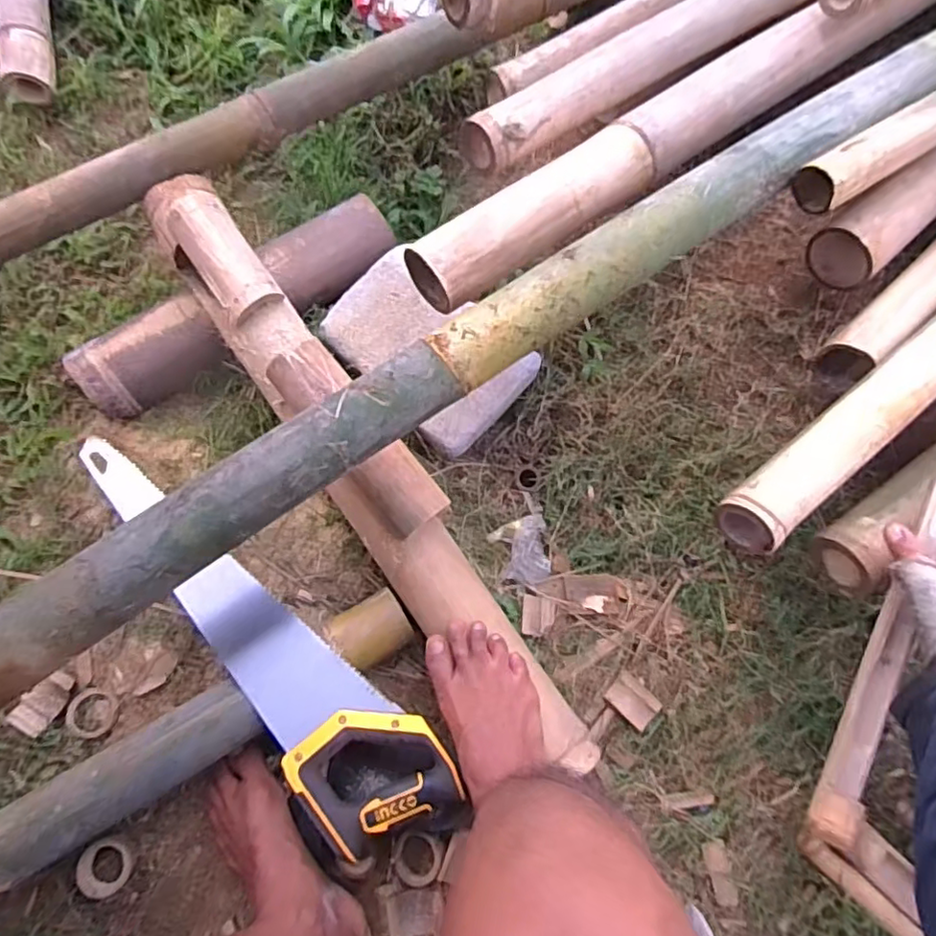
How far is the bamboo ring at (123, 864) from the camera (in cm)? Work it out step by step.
Edges: (105, 837), (105, 900)
Actual size ≈ 6.8 cm
Apparent size = 900 − 837 = 63 px
Focal length ≈ 620 px
Distance from the camera = focal length × actual size / apparent size = 620 × 6.8 / 63 = 66.9 cm
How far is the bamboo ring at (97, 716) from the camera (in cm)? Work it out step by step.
Edges: (65, 714), (119, 714)
Actual size ≈ 6.2 cm
Apparent size = 119 − 65 = 54 px
Distance from the camera = focal length × actual size / apparent size = 620 × 6.2 / 54 = 71.2 cm
